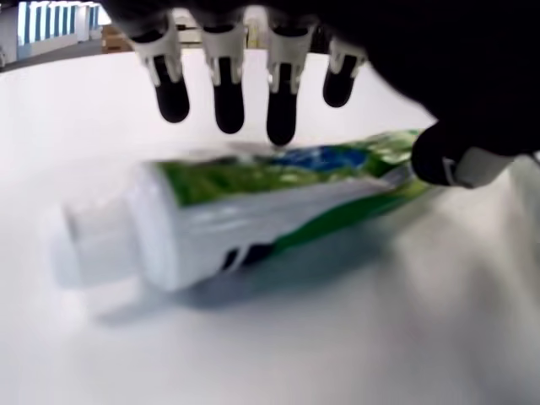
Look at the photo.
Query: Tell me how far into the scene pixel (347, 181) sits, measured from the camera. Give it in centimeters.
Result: 8.4 centimeters
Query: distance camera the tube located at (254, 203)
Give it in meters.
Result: 0.066 meters
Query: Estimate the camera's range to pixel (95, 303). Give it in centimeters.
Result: 6.6 centimeters
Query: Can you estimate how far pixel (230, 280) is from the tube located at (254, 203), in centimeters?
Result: 2.1 centimeters
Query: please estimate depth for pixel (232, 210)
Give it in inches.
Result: 2.5 inches
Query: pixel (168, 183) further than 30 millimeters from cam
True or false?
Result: True
